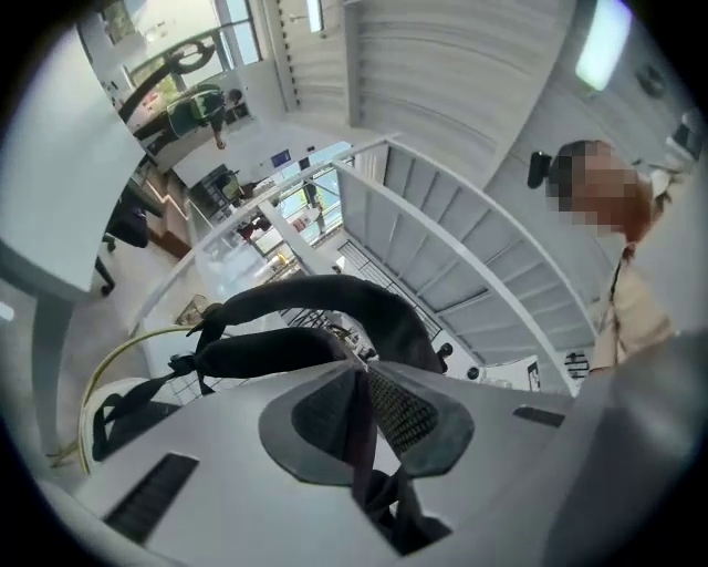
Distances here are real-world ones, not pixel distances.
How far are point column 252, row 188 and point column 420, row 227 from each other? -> roughly 416.9 cm
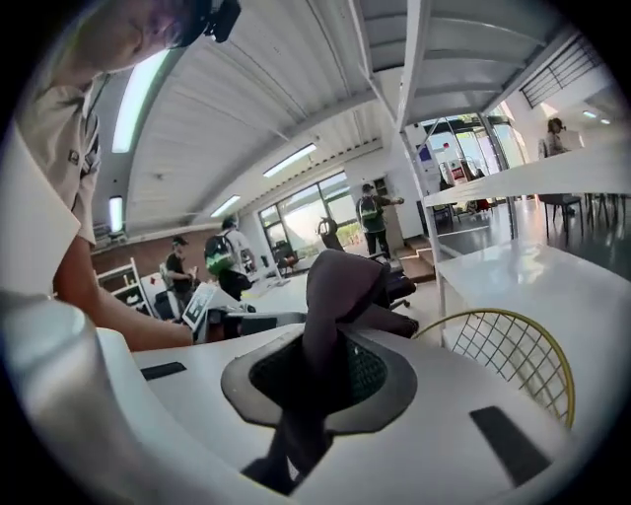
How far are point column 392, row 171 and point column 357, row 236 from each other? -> roughly 202.8 cm
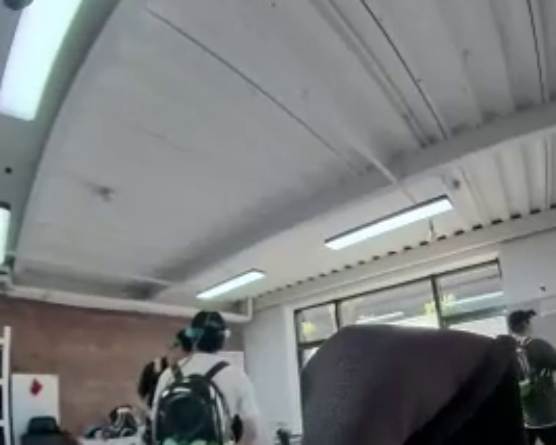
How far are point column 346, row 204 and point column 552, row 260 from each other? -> roughly 245.1 cm
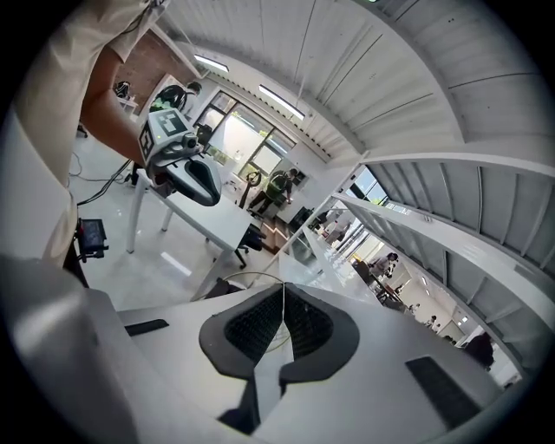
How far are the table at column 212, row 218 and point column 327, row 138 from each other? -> roughly 364.2 cm
